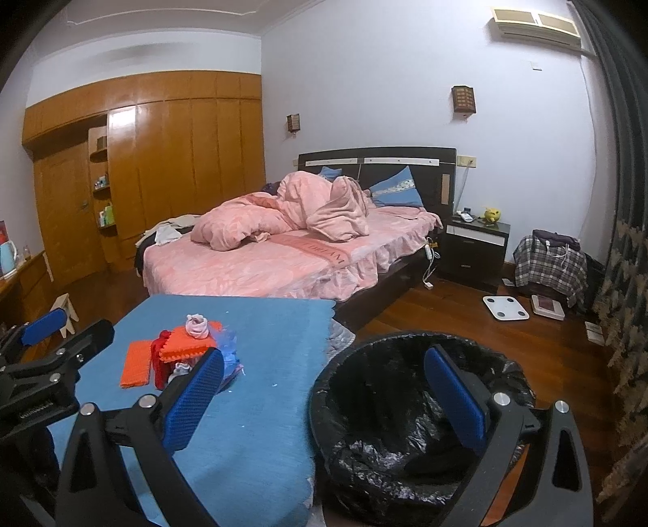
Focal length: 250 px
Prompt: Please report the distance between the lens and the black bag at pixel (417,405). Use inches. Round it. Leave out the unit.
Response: 16

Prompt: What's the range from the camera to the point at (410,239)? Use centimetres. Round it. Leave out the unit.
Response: 152

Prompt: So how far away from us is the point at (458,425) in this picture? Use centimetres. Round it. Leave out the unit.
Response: 7

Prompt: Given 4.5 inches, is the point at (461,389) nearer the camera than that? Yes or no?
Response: Yes

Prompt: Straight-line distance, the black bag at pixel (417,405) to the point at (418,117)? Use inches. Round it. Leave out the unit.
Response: 90

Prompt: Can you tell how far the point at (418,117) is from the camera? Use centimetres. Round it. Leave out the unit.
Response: 180

